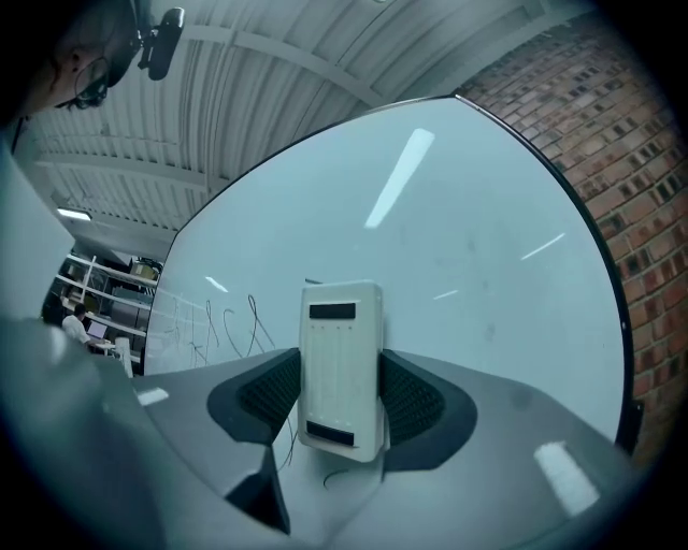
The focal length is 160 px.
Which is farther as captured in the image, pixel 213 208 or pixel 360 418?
pixel 213 208

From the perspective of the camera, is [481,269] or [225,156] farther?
[225,156]

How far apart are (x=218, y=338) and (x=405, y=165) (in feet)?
1.062

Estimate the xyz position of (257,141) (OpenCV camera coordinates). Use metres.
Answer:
(-0.836, -1.258, 1.178)

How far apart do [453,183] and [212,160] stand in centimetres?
213.2

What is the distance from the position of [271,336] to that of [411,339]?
0.416 feet

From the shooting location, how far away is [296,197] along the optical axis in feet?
0.725

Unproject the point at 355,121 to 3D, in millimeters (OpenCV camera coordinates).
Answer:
(21, -328, 275)

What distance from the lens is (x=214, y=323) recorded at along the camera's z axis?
190 mm

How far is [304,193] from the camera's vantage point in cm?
21.6

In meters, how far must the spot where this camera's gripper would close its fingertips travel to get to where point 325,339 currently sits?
0.018

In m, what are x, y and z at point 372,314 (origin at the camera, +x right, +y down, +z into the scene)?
(0.016, 0.024, 0.092)

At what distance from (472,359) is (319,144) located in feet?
1.316

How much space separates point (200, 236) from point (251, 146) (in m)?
1.518

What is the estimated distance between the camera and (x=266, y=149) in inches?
50.05

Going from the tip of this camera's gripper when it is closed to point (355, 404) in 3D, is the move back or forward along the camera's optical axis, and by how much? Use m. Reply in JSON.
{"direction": "back", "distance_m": 0.029}

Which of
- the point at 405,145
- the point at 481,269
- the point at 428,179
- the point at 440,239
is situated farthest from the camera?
the point at 405,145

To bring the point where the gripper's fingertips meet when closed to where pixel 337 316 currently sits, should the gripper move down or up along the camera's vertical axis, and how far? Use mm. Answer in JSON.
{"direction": "up", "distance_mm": 27}

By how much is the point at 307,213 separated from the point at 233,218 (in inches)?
8.22

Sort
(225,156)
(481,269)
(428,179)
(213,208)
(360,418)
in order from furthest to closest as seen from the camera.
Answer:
(225,156) > (213,208) > (428,179) > (481,269) > (360,418)

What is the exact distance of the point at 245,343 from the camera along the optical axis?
0.510 ft

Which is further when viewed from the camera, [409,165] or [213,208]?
[213,208]

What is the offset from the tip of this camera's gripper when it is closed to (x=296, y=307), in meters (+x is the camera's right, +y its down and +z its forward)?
(-0.039, -0.021, 0.041)

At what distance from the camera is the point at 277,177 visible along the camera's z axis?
11.01 inches

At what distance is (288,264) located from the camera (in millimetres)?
172

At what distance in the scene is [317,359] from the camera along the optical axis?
92 millimetres

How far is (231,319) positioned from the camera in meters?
0.177
